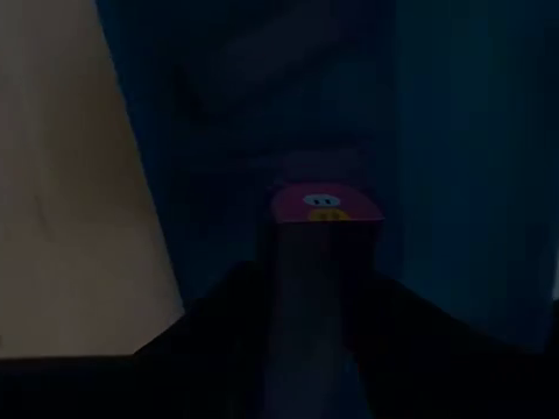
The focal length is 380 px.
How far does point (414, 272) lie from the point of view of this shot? Approximately 17.5cm.
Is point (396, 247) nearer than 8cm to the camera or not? no
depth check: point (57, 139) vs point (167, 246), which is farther Point (167, 246) is the farther one.
